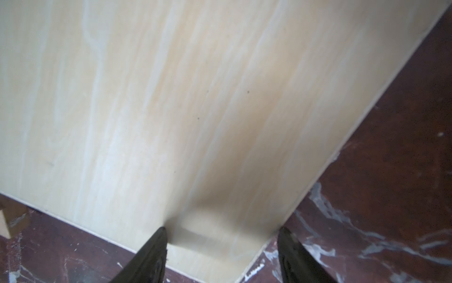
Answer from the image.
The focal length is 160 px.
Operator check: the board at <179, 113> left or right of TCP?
Left!
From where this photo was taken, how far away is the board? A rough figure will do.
82 millimeters, roughly.
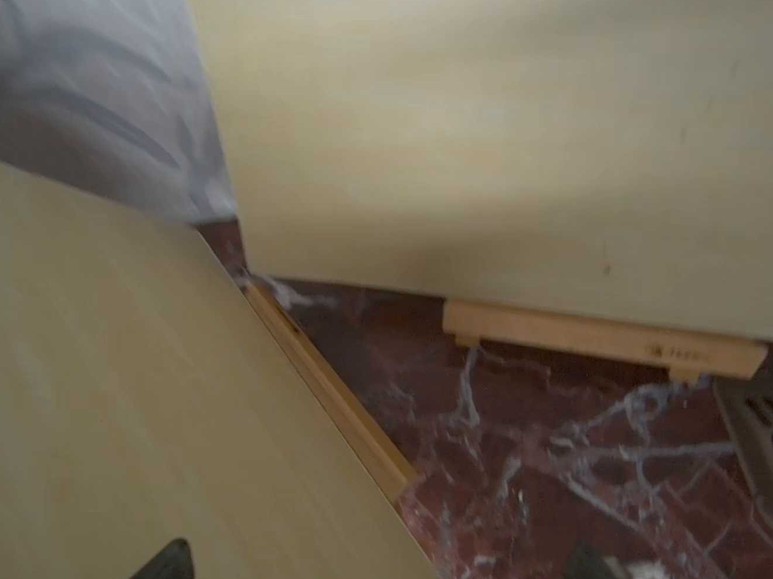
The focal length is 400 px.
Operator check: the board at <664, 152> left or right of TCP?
Right!
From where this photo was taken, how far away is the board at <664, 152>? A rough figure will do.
209 millimeters, roughly.
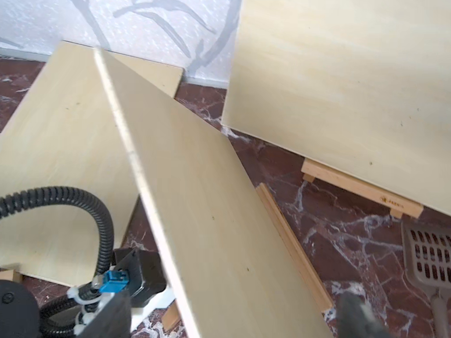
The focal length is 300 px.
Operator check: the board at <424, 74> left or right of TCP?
Right!
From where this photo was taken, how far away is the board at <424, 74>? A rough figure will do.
397 millimeters, roughly.
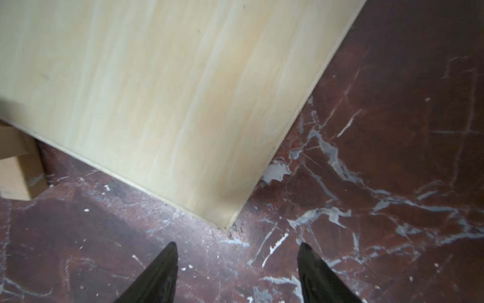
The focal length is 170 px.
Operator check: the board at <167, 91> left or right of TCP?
Left!
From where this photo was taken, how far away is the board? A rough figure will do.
97 millimeters, roughly.
